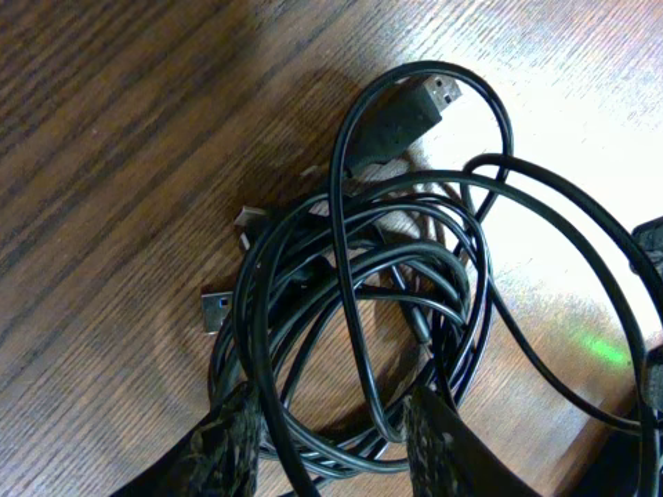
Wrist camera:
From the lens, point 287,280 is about 131 mm away.
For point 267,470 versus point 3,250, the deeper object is point 267,470.
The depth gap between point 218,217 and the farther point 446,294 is 33 mm.
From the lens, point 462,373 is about 169 mm away.
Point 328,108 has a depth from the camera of 133 mm.
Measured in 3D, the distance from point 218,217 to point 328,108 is 45 mm.
